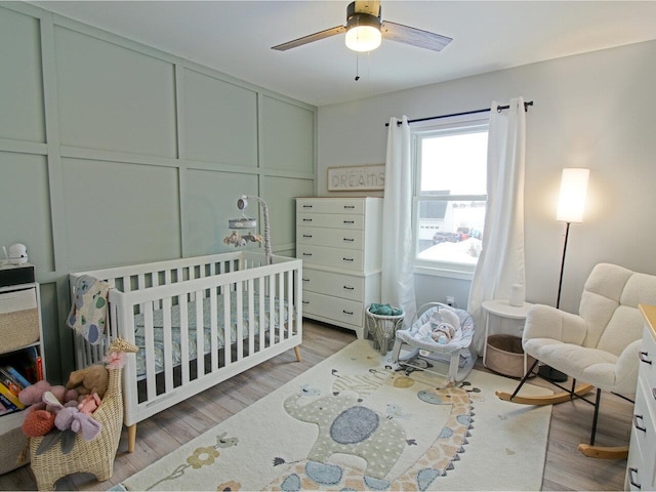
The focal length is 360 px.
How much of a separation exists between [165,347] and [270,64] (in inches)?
88.9

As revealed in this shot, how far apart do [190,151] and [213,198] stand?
43cm

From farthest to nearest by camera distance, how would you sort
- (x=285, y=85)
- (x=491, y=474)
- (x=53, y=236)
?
(x=285, y=85) > (x=53, y=236) > (x=491, y=474)

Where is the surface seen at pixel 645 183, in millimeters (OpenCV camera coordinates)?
(2213, -433, 2492)

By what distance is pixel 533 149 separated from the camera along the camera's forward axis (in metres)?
2.87

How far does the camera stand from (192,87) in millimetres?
2859

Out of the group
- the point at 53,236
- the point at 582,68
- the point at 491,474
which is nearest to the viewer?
the point at 491,474

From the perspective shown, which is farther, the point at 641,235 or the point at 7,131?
the point at 641,235

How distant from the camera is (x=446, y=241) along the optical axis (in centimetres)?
346

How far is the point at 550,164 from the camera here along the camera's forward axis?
2809mm

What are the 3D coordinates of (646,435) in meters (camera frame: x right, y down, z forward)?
(1.18, 0.70, 1.32)

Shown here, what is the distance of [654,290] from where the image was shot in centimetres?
206

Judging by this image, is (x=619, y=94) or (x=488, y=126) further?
(x=488, y=126)

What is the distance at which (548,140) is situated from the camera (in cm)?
280

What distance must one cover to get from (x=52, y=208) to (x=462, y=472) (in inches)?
107

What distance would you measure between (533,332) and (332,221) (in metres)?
1.94

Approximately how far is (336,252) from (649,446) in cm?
257

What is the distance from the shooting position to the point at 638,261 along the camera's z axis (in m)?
2.55

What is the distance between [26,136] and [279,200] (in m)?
2.10

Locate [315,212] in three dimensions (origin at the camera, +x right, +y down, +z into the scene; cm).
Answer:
(-13, -34, 364)

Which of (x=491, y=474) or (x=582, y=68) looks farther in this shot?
(x=582, y=68)

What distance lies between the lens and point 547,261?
9.46 ft

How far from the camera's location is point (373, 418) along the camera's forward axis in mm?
2129
